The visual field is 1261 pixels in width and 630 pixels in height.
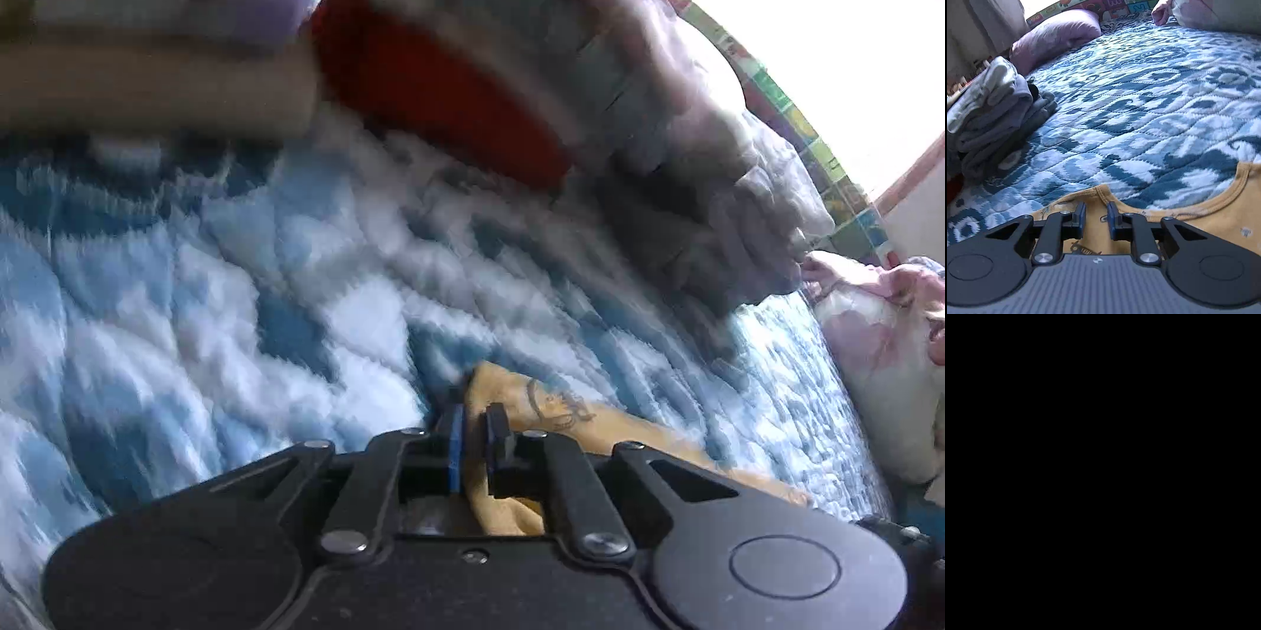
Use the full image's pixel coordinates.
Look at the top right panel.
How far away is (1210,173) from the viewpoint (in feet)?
0.495

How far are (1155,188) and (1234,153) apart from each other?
0.094 meters

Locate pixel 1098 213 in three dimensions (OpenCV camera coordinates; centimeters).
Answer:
(-0.5, 4.8, 14.7)

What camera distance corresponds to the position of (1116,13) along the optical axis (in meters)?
1.129

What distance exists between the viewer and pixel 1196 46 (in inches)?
14.85

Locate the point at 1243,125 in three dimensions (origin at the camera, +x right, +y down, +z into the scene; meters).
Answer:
(0.171, -0.041, 0.168)

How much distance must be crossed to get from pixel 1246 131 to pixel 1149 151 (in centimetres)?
12.6

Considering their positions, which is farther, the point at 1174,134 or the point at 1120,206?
the point at 1174,134

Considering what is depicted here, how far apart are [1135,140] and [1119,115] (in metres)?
0.064

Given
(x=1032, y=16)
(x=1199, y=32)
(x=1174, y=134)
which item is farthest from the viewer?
(x=1032, y=16)

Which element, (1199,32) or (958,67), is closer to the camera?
(1199,32)

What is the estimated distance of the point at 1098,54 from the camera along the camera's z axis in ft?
2.044

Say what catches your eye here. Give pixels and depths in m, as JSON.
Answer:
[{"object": "purple pillow", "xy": [1055, 36], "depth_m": 0.840}, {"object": "shirt", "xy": [1231, 222], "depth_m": 0.109}]

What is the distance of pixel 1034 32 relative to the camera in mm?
887

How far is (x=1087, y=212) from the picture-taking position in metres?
0.150

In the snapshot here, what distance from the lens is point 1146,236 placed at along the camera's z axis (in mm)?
72

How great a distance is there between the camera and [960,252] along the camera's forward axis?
0.146 feet

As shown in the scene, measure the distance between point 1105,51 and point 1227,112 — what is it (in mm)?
567
